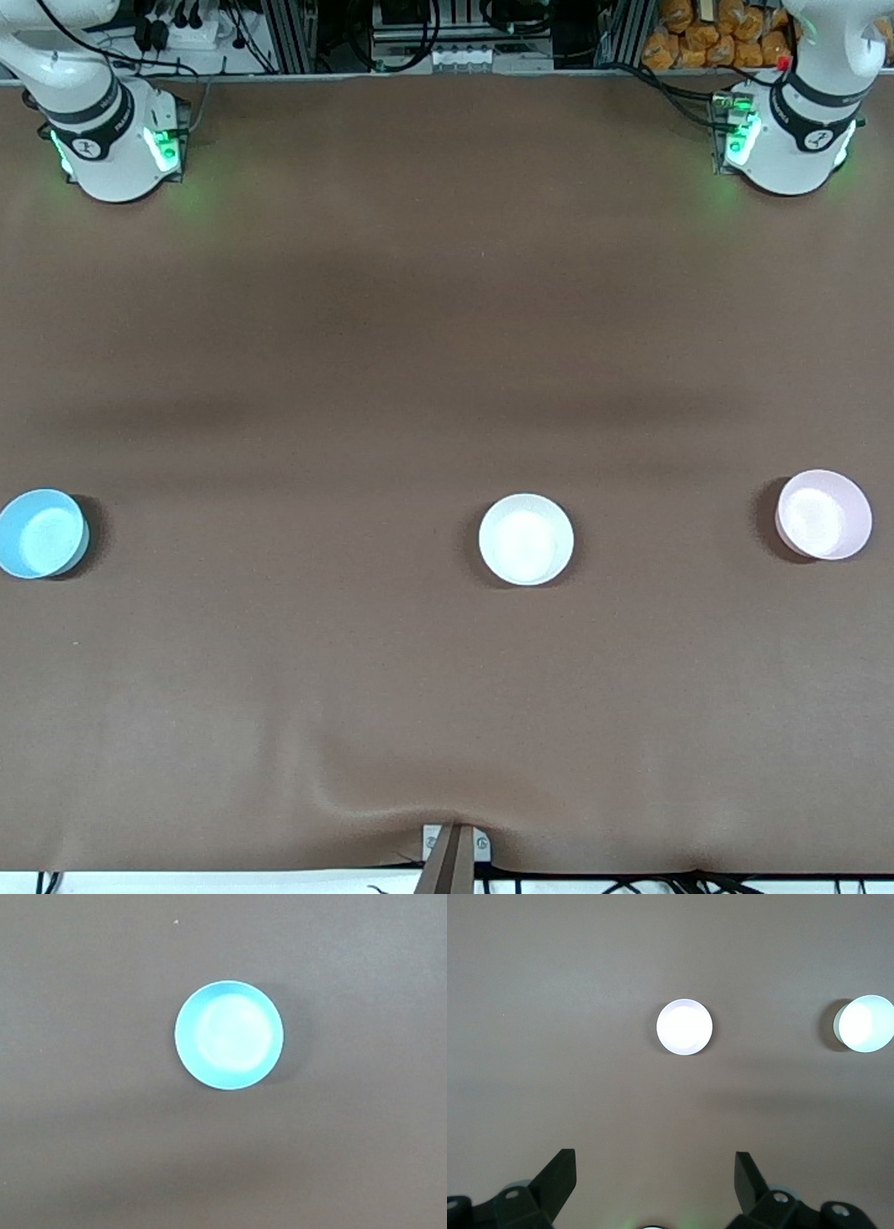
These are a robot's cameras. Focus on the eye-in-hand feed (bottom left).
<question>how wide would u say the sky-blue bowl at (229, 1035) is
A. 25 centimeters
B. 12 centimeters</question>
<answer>B</answer>
